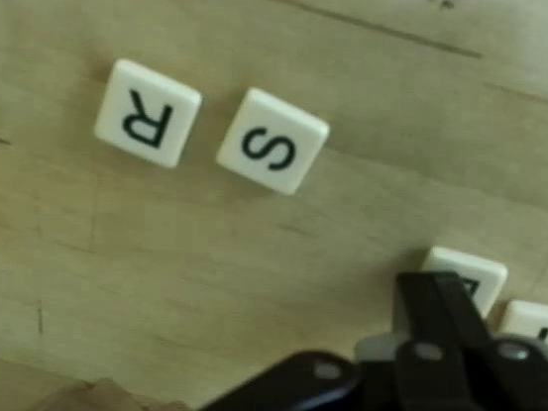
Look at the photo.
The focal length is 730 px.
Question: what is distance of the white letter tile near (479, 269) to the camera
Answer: 16.9 cm

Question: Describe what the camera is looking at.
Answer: Several small pale tiles with dark letters lie on a light wooden surface. A dark gripper reaches in from the bottom of the view and partly covers some of them.

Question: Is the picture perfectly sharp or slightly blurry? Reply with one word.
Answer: Blurry

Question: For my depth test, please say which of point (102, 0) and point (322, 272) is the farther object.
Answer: point (322, 272)

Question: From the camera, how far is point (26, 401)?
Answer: 21.6 cm

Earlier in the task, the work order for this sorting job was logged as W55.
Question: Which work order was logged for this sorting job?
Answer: Work order W55

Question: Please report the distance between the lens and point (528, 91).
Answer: 14.6 cm

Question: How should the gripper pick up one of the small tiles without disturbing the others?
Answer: Close the fingers gently on two opposite edges of the tile and lift it straight up.

